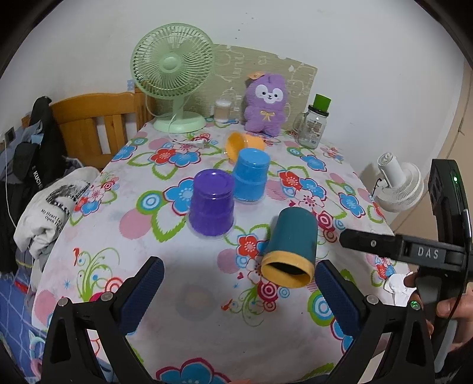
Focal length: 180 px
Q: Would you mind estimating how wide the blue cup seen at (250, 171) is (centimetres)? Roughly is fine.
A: roughly 6 cm
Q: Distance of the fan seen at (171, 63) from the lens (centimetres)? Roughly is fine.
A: roughly 30 cm
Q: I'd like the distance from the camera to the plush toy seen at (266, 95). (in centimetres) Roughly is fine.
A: roughly 50 cm
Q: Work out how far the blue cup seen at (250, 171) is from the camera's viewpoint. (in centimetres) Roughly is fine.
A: roughly 28 cm
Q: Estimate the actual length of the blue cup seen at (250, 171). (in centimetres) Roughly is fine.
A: roughly 9 cm
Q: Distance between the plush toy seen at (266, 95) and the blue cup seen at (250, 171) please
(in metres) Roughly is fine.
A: roughly 0.37 m
